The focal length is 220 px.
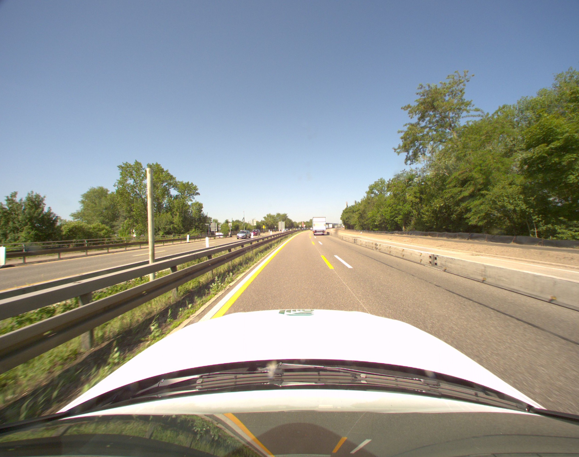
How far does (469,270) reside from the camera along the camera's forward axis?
6.22m

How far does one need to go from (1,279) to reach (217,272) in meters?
10.6

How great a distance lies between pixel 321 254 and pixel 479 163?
16.9 m

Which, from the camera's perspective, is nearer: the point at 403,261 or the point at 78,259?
the point at 403,261

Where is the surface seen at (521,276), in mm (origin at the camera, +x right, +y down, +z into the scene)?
(5010, 1080, 4769)

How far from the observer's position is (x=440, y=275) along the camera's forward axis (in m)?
6.64

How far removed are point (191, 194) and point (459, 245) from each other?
173 feet

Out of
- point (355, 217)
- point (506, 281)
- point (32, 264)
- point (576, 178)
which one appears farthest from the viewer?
point (355, 217)

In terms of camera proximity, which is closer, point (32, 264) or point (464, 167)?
point (32, 264)

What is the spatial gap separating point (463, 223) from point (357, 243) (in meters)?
11.5

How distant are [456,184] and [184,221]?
161 feet

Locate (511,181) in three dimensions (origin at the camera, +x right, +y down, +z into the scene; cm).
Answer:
(1569, -327, 1563)

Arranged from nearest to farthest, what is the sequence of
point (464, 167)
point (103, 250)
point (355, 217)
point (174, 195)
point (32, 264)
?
1. point (32, 264)
2. point (464, 167)
3. point (103, 250)
4. point (174, 195)
5. point (355, 217)

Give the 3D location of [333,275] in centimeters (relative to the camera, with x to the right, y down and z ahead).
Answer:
(125, 150, 684)

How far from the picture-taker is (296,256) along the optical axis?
11517 mm

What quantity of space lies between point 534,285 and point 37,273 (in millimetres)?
18800

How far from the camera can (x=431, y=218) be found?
79.6 ft

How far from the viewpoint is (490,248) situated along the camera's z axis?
11697 millimetres

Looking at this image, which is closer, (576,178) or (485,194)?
(576,178)

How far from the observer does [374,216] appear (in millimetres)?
43371

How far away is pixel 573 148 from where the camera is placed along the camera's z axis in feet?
37.7

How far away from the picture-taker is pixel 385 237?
2534 cm

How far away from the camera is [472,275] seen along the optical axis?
6073mm
